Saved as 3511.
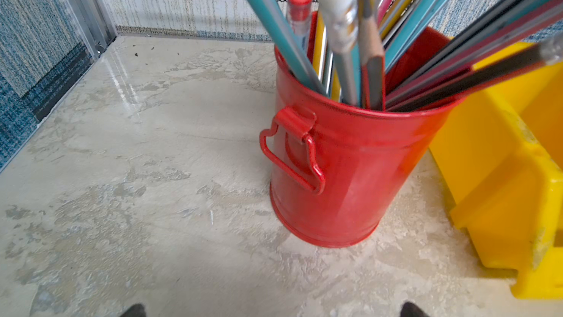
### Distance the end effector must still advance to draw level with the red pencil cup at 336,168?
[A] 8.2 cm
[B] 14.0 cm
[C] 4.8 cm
C

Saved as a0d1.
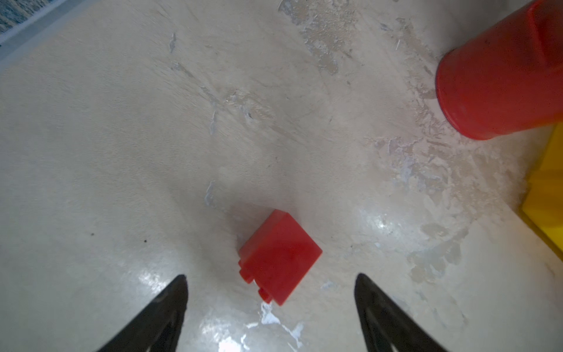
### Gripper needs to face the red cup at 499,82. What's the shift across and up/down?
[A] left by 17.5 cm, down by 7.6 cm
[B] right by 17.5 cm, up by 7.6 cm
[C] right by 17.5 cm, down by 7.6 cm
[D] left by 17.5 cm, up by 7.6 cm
B

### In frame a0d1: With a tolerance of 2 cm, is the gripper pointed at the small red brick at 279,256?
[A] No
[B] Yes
B

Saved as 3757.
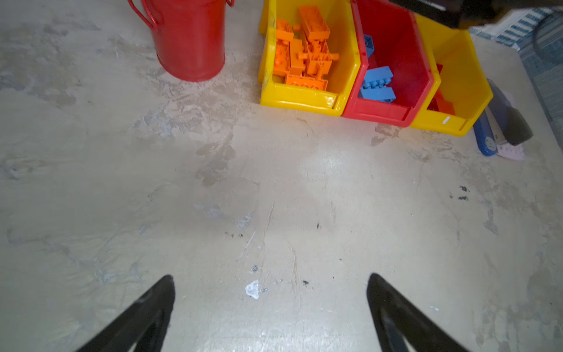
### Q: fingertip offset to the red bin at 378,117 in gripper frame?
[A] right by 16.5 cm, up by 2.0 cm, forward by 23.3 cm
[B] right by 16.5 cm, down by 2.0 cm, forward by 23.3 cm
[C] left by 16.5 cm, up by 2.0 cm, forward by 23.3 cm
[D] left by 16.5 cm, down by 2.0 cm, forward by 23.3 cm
A

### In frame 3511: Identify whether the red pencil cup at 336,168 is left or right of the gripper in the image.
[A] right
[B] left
A

